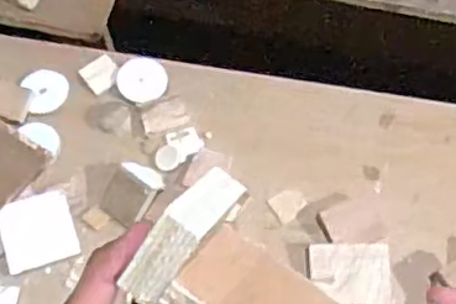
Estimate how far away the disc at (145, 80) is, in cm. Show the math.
Edge pixels: (115, 81), (168, 81)
Real span ≈ 6.4 cm
Span in pixels = 168 - 115 = 53 px
Focal length ≈ 710 px
Depth = focal length * real span / span in pixels = 710 * 6.4 / 53 = 85.7 cm
